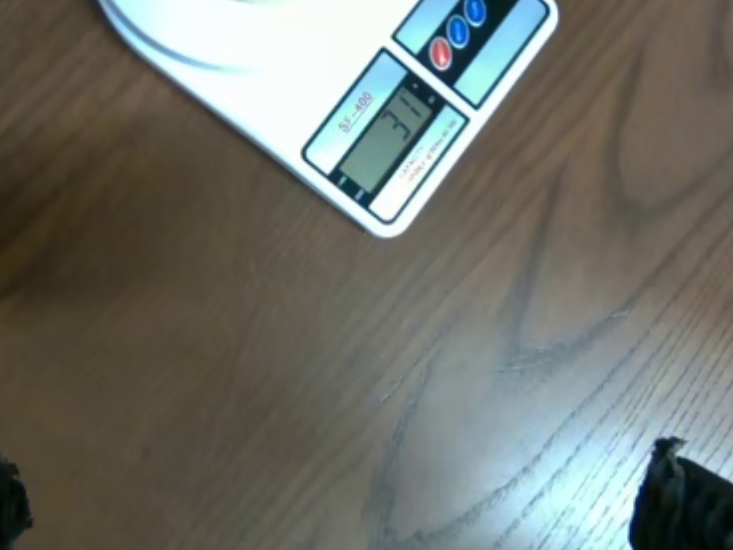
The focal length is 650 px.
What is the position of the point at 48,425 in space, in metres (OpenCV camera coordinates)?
(-0.150, 0.071, 0.298)

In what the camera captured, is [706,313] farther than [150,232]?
Yes

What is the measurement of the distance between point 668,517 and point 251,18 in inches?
10.37

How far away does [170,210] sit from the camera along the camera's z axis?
313 millimetres

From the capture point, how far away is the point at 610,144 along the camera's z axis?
34.3cm

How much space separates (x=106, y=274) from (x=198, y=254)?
1.77 inches

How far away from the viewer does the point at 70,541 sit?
295mm

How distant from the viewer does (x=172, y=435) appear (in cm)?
30.5

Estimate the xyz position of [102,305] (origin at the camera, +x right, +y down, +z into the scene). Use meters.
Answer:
(-0.127, 0.015, 0.305)

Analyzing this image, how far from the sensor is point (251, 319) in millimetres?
313

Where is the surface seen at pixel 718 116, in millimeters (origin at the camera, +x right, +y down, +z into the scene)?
(187, -85, 351)

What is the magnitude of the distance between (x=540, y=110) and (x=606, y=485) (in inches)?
7.57

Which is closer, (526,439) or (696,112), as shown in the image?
(526,439)

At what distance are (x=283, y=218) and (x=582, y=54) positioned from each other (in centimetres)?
18.0

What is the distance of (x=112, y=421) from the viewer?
30.2cm

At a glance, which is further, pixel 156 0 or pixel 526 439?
pixel 526 439

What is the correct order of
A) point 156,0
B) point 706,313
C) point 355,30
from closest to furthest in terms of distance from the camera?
point 156,0
point 355,30
point 706,313

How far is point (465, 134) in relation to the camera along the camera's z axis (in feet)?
1.044

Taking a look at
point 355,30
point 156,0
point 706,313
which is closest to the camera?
point 156,0

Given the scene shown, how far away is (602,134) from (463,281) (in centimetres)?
10.8

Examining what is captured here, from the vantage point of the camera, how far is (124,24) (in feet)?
0.966

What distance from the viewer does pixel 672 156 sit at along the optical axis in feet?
1.136

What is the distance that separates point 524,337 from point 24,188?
0.843 ft
